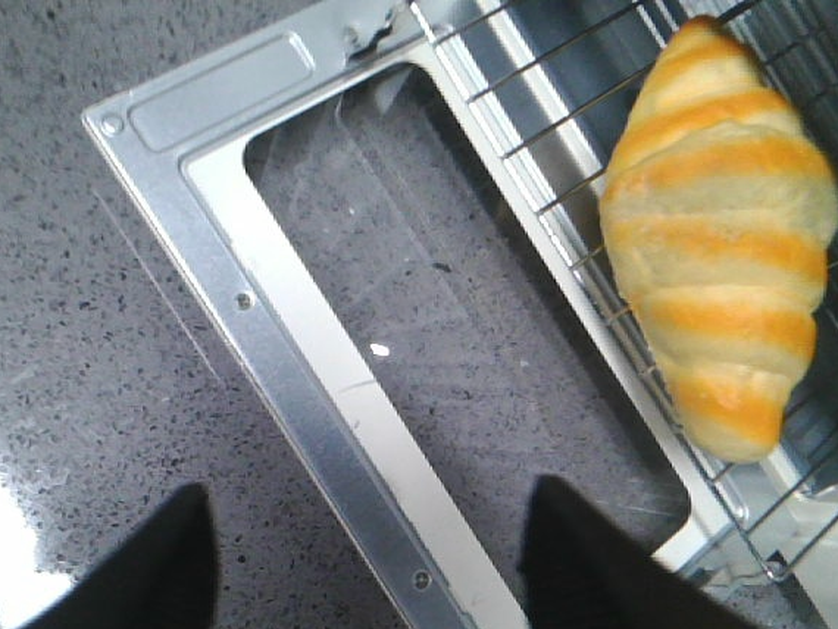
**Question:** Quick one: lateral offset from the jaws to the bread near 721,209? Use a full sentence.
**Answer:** Compared with the fingertips, the bread near 721,209 sits off to the side by 106 millimetres to the right.

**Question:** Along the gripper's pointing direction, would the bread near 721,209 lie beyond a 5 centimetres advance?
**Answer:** yes

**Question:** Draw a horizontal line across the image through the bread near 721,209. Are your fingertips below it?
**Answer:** Yes.

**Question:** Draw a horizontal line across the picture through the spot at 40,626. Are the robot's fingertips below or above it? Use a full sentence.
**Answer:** The robot's fingertips appear above the spot at 40,626 in the picture.

